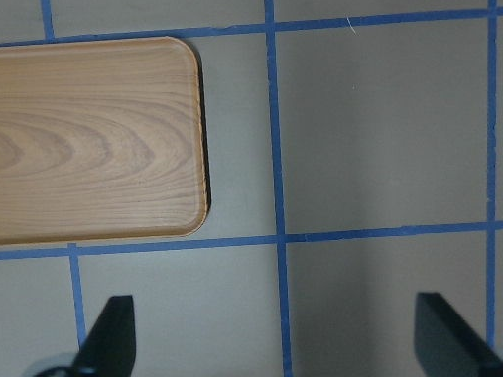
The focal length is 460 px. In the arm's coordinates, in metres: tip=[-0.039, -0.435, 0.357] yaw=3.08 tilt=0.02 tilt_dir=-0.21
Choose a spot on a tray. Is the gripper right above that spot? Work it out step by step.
Tray: at (72, 141)
Spot straight below the gripper: (254, 158)
Error right in the image ≈ -0.206 m
Error up in the image ≈ 0.020 m
Image right, in the arm's axes = (cos(yaw), sin(yaw)) = (cos(3.08), sin(3.08)) = (-0.998, 0.062)
Image up, in the arm's axes = (-sin(yaw), cos(yaw)) = (-0.062, -0.998)
Move = error right × image right + error up × image up = -0.206 × (-0.998, 0.062) + 0.020 × (-0.062, -0.998) = (0.204, -0.033) m
Goal = tip + move = (-0.039, -0.435) + (0.204, -0.033) = (0.165, -0.468) m
Distance to move = √(0.204² + (-0.033)²) = 0.207 m
Lined up (within 0.02 m)? 0.207 ≥ 0.02, so no
